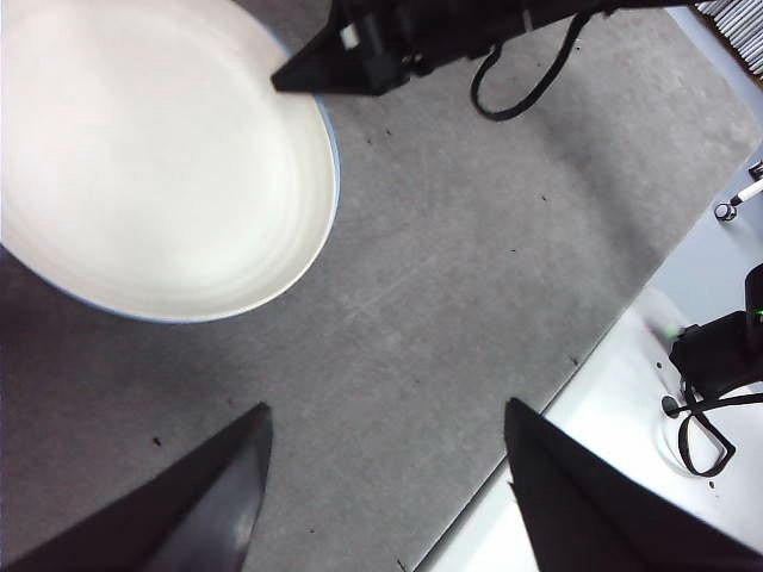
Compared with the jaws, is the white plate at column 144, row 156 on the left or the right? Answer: Left, judging by the image.
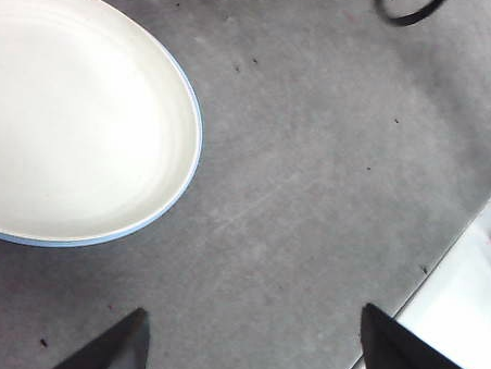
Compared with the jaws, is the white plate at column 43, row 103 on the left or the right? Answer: Left, judging by the image.
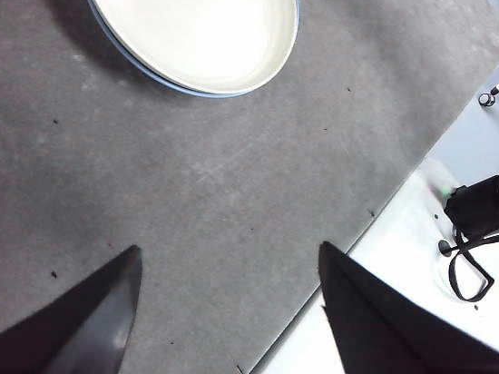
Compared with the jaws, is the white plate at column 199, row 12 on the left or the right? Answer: Left, judging by the image.
